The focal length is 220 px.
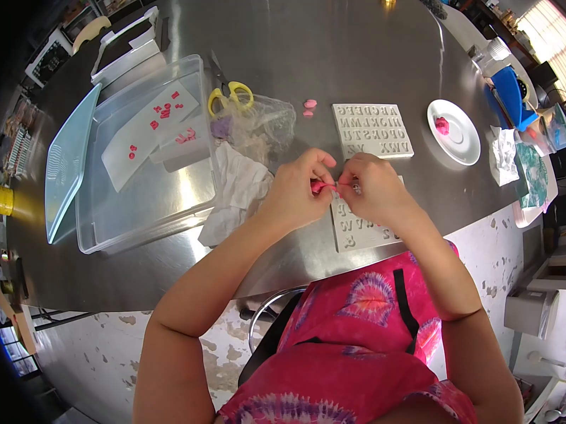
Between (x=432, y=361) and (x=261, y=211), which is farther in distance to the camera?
(x=432, y=361)

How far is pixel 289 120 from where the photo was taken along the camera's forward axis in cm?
32.0

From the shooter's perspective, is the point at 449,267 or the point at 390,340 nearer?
the point at 449,267

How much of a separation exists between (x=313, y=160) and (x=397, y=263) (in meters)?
0.355

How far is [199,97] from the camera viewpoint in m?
0.331

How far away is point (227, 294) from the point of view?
0.254 meters

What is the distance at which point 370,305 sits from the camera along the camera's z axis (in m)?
0.372

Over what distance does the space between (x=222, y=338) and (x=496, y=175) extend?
1.349 meters

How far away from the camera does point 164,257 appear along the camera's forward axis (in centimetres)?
29.4

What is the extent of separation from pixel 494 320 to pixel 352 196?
6.675 feet

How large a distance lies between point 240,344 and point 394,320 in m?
0.932

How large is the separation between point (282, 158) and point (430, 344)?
487 mm

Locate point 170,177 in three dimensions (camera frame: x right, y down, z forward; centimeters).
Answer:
(-18.2, -5.4, 31.0)

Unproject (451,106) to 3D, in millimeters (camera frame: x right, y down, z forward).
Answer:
(353, -232, 318)

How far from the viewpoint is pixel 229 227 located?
11.28 inches

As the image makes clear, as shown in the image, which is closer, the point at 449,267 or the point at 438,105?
the point at 449,267

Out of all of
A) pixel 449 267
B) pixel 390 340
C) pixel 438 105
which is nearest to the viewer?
pixel 449 267

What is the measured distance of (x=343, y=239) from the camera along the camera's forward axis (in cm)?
29.3

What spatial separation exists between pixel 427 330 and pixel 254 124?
1.718 feet

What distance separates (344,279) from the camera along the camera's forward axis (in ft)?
1.370

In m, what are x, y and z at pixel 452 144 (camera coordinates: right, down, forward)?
(0.325, -0.136, 0.314)

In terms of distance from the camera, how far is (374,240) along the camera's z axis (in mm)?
290

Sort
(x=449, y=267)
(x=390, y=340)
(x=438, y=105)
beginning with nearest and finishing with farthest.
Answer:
(x=449, y=267) → (x=390, y=340) → (x=438, y=105)
